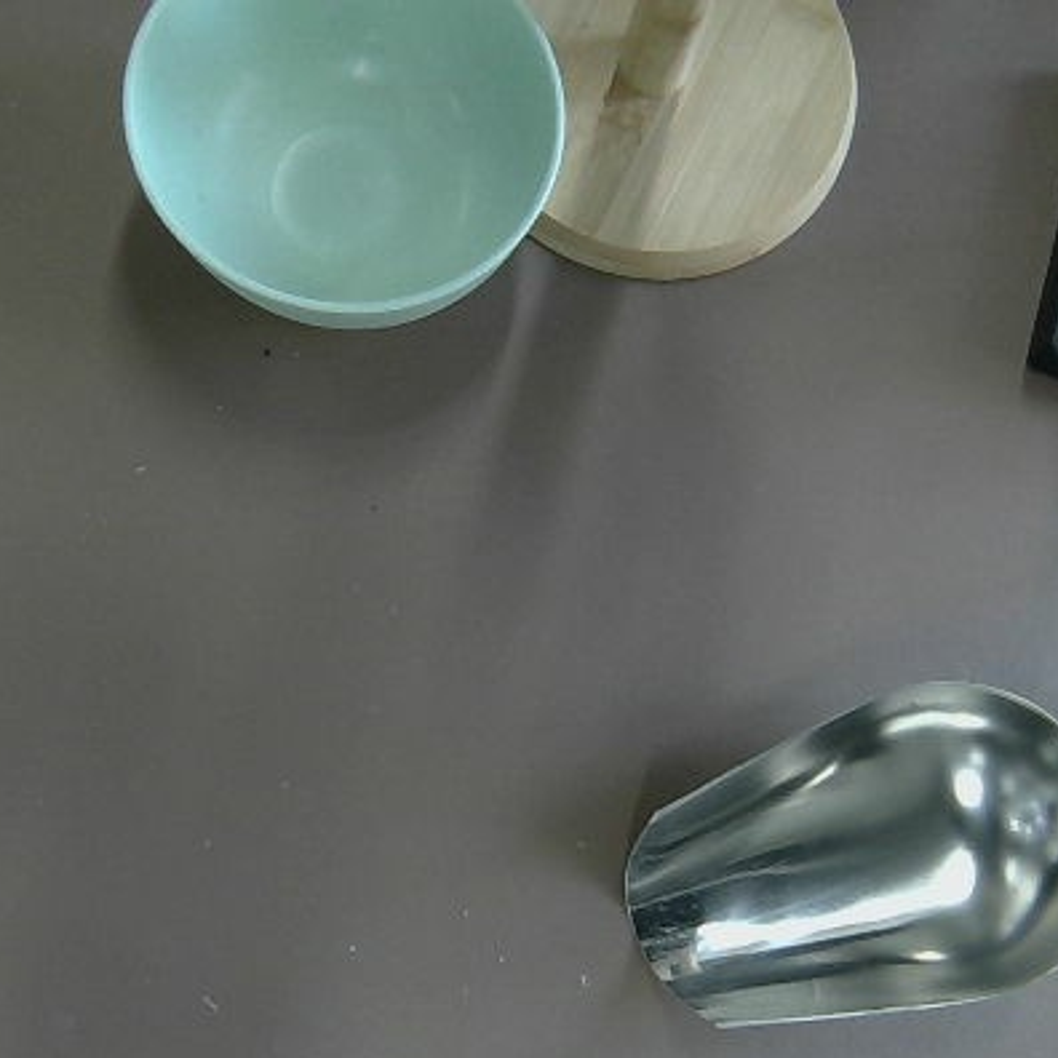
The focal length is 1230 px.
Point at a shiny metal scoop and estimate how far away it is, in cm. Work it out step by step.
Pixel: (907, 856)
Edge pixels: (985, 688), (1017, 983)
Span in the image = √((1017 − 985)² + (983 − 688)²) = 297 px
Physical span ≈ 9.2 cm
Depth = focal length × physical span ÷ span in the image = 1230 × 9.2 ÷ 297 = 38.1 cm
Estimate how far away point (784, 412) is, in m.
0.438
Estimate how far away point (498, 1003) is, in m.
0.398
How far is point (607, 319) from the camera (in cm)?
43.7
